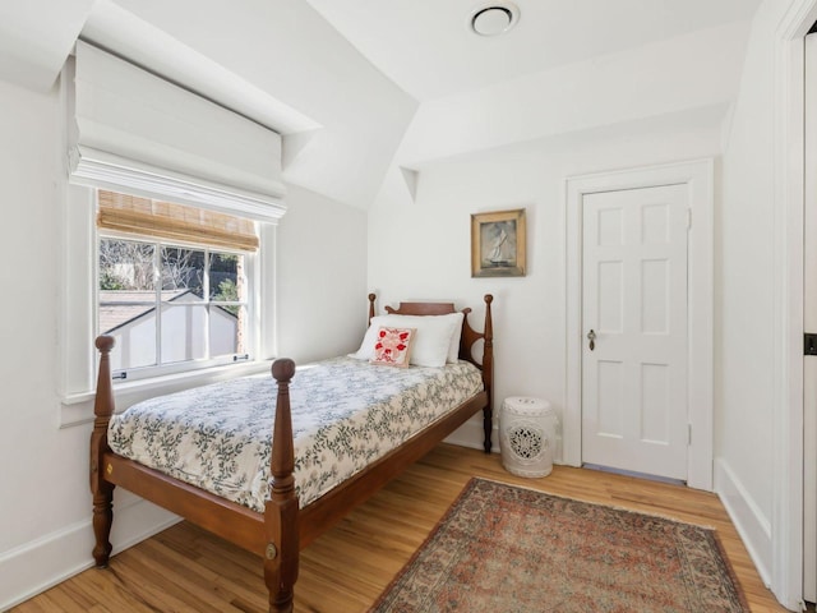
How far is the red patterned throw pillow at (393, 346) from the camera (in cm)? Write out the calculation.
Endpoints: (396, 327), (389, 365)
Physical span ≈ 27.2 cm
Span in the image = √((396 − 389)² + (365 − 327)²) = 39 px
Focal length ≈ 400 px
Distance from the camera = focal length × physical span / span in the image = 400 × 27.2 / 39 = 279.0 cm
